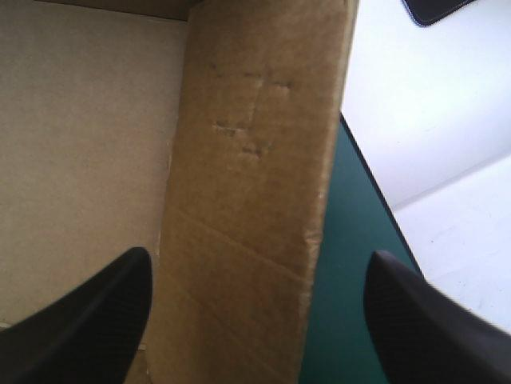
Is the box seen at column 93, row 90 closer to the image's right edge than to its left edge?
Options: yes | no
no
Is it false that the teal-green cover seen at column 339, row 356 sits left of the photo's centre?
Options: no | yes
yes
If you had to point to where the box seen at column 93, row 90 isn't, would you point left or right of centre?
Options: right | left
right
